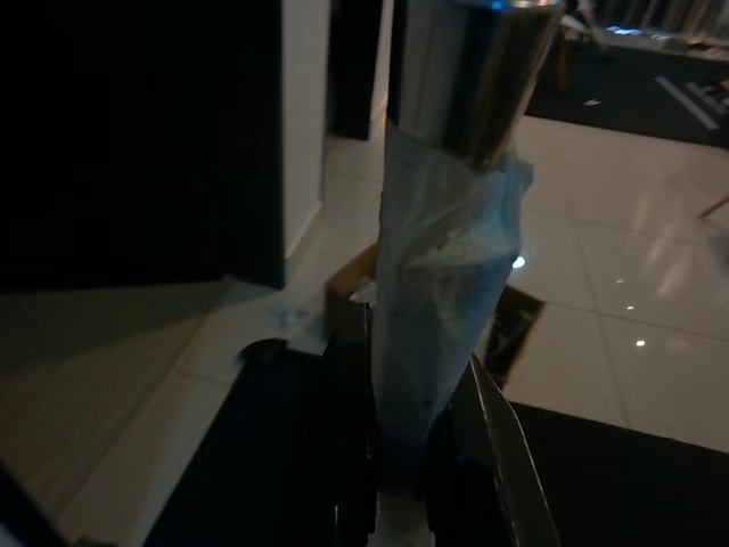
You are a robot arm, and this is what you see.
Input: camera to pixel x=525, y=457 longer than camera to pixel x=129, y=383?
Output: nope
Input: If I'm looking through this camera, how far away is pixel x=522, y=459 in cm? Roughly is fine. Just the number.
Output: 7
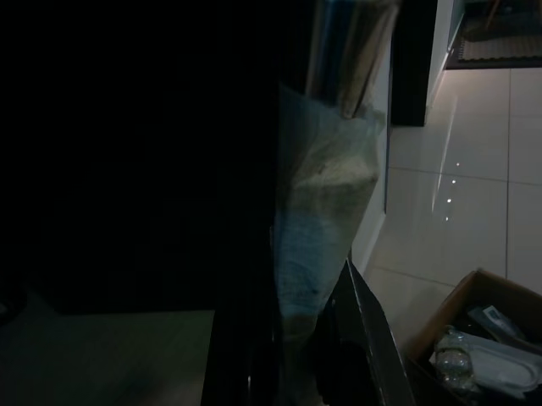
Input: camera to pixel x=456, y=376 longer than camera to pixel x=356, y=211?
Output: yep
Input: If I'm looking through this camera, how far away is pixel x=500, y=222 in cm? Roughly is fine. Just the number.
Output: 101
